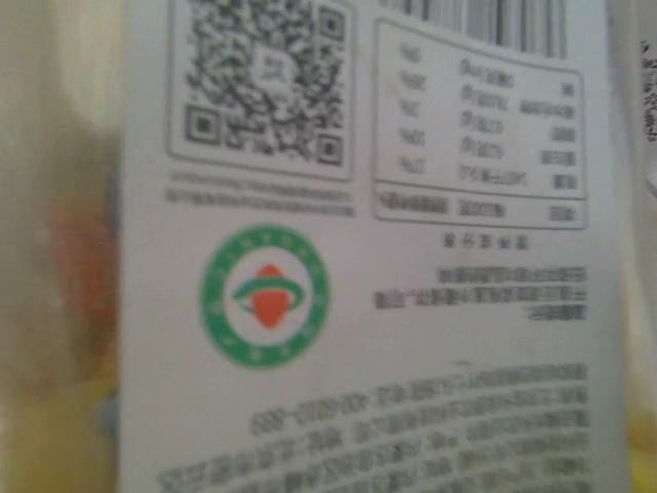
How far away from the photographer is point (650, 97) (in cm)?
46.3

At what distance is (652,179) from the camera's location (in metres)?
0.496
